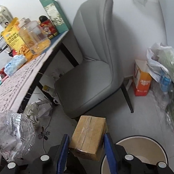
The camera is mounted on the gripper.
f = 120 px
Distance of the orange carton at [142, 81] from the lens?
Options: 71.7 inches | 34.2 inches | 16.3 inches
34.2 inches
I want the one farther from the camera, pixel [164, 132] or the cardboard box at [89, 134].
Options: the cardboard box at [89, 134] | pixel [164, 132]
pixel [164, 132]
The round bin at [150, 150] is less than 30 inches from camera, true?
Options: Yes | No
Yes
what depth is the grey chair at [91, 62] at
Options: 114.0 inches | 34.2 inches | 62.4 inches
34.2 inches
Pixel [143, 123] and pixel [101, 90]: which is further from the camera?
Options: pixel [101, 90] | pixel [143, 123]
pixel [143, 123]
